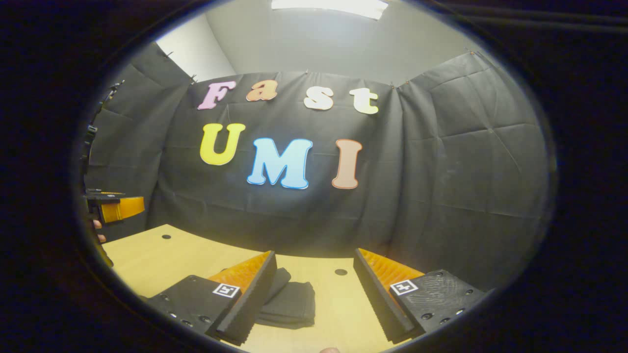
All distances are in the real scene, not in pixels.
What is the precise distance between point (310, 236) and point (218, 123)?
3.284 feet

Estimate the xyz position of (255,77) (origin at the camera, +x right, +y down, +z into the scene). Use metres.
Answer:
(-0.488, -0.969, 0.940)

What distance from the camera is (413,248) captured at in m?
0.65

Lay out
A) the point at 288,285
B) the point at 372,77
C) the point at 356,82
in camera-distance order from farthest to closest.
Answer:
the point at 372,77 > the point at 356,82 > the point at 288,285

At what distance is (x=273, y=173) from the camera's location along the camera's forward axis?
79.9 centimetres

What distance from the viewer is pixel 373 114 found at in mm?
958

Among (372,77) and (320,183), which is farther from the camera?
(372,77)

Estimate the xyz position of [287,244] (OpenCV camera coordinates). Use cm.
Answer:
(-14.5, 39.1, 75.5)

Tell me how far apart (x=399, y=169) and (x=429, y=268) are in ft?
2.26

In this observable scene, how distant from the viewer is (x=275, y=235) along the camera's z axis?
29.73 inches

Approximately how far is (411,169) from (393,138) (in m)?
0.27

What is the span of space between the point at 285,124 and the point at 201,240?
2.908 ft

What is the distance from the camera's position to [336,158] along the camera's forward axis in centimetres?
85.5

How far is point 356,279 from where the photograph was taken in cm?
47.4

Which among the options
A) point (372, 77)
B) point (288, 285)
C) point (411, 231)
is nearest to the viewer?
point (288, 285)

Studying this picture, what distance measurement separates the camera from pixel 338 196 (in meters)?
0.83

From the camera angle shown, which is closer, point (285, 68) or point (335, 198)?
point (335, 198)

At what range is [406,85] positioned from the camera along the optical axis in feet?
2.86

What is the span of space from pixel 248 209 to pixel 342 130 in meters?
0.76

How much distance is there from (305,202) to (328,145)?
1.259 ft

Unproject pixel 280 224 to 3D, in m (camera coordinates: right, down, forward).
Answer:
(-0.178, 0.260, 0.767)

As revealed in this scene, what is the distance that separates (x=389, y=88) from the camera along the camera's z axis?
3.342ft
